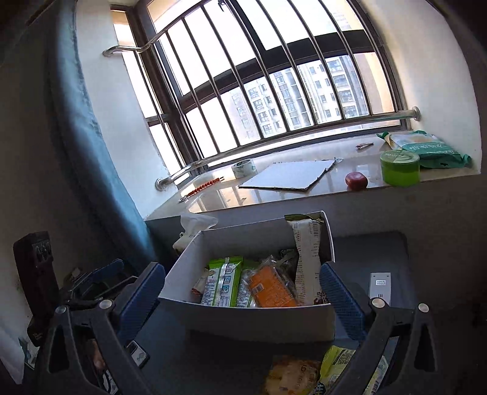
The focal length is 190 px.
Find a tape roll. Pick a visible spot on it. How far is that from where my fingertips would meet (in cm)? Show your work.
Where the fingertips would meet: at (241, 262), depth: about 12.9 cm
Tape roll: at (244, 167), depth: about 73.3 cm
Ahead = object depth - fingertip depth = 73.3 - 12.9 = 60.4 cm
Right of the fingertips: about 1.5 cm
Down from the fingertips: about -20.7 cm
Total distance = sqrt(ahead^2 + right^2 + down^2) = sqrt(60.4^2 + 1.5^2 + (-20.7)^2) = 63.9 cm
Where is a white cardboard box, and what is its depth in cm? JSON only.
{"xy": [256, 240], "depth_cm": 40.1}
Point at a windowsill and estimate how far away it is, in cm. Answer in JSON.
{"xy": [224, 195], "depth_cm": 62.8}
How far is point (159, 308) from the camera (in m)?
0.410
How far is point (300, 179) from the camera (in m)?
0.491
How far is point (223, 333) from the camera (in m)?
0.276
